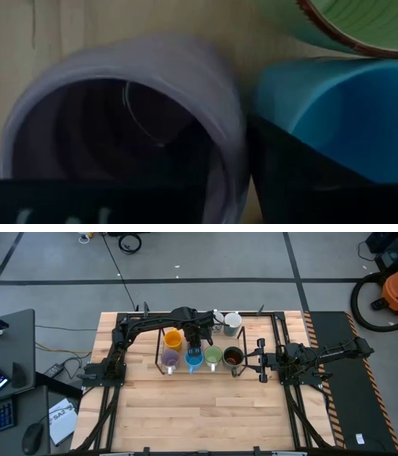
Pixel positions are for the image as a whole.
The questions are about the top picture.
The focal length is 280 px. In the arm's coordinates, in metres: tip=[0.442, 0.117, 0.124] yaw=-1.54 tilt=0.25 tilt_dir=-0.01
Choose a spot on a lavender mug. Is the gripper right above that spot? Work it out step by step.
Lavender mug: pixel (124, 133)
Going straight down, the gripper lands at: (232, 128)
Error right in the picture ≈ -0.057 m
Error up in the picture ≈ -0.015 m
Picture right, in the arm's axes = (cos(yaw), sin(yaw)) = (cos(-1.54), sin(-1.54)) = (0.031, -1.000)
Picture up, in the arm's axes = (-sin(yaw), cos(yaw)) = (1.000, 0.031)
Move = error right * picture right + error up * picture up = -0.057 * (0.031, -1.000) + (-0.015) * (1.000, 0.031) = (-0.017, 0.057) m
Target = tip + move = (0.442, 0.117) + (-0.017, 0.057) = (0.425, 0.174) m
Distance to move = sqrt((-0.017)^2 + 0.057^2) = 0.059 m
Lined up (within 0.02 m)? 0.059 >= 0.02, so no
